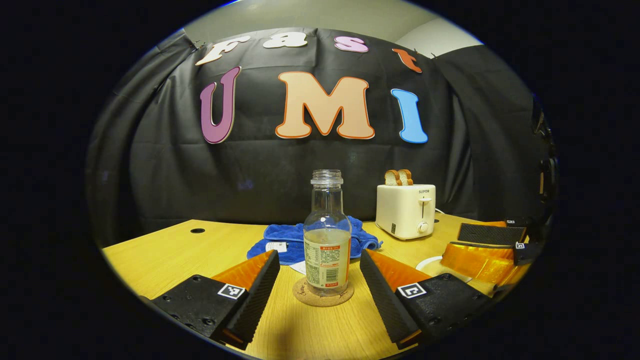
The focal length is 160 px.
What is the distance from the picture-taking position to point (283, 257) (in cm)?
28.7

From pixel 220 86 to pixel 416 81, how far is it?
0.919 meters

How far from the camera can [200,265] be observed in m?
0.203

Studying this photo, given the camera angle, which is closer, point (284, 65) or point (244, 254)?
point (244, 254)

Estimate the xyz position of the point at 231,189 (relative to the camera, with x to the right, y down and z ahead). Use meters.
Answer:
(-0.311, 0.022, 0.503)

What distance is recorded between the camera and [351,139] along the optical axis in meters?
0.524

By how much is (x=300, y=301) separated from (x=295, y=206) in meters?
0.382

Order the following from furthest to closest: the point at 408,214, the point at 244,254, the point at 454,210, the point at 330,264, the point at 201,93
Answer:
the point at 454,210, the point at 201,93, the point at 408,214, the point at 244,254, the point at 330,264

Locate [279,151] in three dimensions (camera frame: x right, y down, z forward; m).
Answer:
(-0.133, -0.119, 0.504)

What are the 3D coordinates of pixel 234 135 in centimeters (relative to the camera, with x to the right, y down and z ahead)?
(-30.2, -19.2, 48.2)

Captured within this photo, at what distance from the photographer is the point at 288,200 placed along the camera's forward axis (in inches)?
20.66

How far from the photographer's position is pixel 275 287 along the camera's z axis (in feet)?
0.638

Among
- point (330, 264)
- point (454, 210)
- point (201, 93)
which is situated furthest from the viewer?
point (454, 210)

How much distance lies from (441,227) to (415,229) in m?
0.163

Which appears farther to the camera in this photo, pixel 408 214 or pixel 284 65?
pixel 284 65

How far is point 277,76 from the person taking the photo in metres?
0.475

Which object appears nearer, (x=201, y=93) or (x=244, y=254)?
(x=244, y=254)

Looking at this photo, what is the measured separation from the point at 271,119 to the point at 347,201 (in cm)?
41.5

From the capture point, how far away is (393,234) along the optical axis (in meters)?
0.384

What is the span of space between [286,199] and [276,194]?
0.124 feet

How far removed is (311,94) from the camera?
0.491m

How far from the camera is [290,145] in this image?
505 mm

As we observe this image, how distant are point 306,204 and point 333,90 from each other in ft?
1.576
